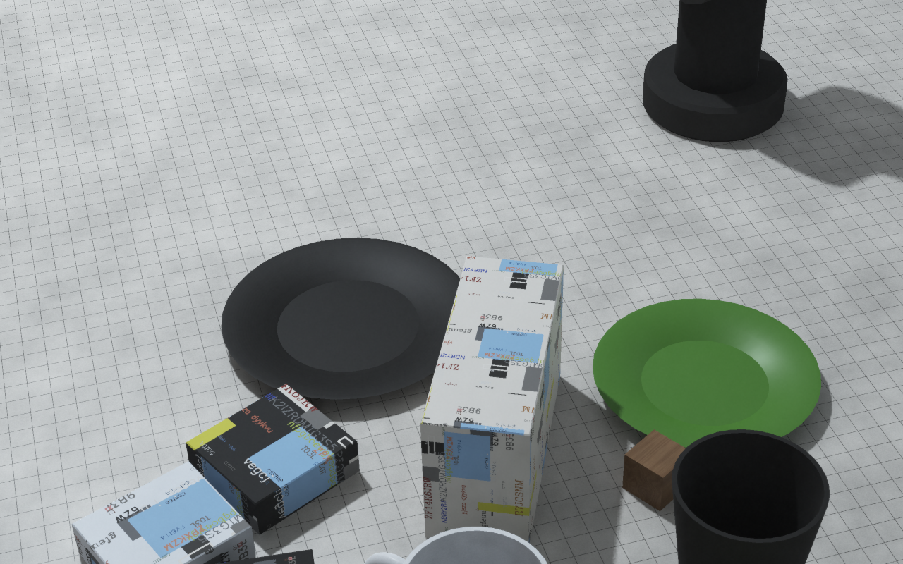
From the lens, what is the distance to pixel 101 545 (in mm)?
970

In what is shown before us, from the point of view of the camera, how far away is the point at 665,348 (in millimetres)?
1141

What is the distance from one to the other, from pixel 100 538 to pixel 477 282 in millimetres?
295

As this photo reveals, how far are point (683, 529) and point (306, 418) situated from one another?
0.938 ft

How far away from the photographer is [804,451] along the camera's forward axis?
2.992ft

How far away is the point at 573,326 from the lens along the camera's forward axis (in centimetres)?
117.0

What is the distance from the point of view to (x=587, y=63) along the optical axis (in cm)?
146.4

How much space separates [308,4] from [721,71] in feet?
1.469

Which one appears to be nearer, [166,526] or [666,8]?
[166,526]

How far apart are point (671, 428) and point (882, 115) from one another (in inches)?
18.33

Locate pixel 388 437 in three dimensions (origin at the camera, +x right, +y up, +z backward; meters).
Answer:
(-0.044, -0.108, -1.081)

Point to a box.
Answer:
(274, 457)

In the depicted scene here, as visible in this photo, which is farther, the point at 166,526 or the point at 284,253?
the point at 284,253

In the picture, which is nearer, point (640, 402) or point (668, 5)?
point (640, 402)

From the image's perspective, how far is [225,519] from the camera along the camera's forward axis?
985 mm

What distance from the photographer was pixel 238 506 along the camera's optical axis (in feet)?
3.339

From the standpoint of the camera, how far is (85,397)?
1119 mm

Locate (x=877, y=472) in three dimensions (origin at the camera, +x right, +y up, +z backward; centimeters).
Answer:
(28.6, -12.8, -104.5)
